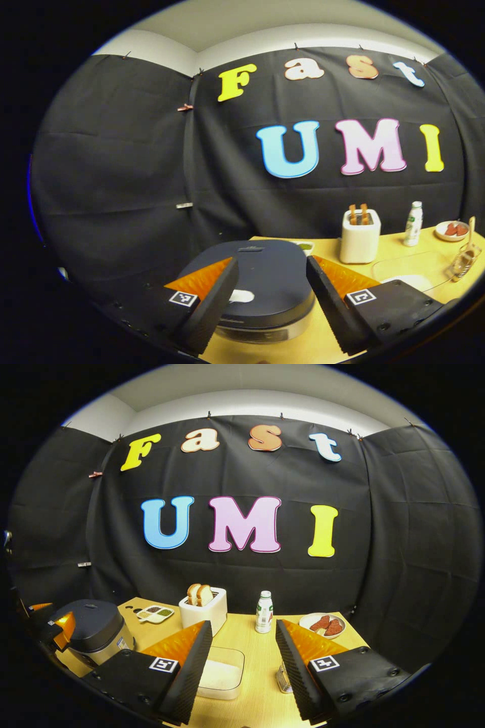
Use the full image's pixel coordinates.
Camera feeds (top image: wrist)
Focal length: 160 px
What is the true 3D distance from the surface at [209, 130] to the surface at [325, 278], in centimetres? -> 104.7 cm
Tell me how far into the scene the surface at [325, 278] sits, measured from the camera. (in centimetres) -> 8.5 cm
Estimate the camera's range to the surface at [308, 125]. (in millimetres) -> 718 mm
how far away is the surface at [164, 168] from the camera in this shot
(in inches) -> 35.3 in
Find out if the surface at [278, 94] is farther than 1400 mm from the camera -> no
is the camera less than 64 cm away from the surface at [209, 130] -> no
